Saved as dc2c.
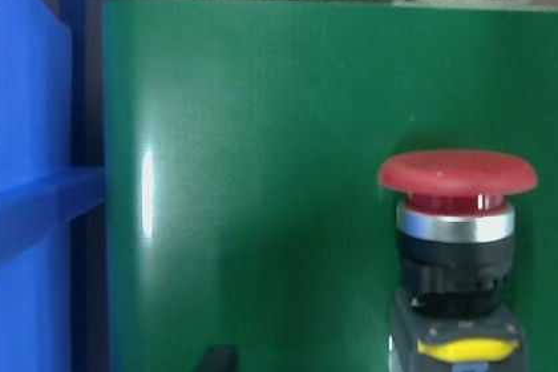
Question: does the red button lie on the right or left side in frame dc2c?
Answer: Right.

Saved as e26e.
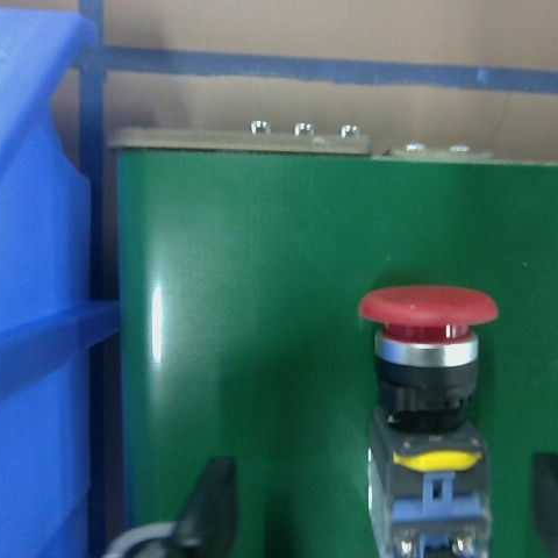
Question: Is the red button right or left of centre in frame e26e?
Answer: Right.

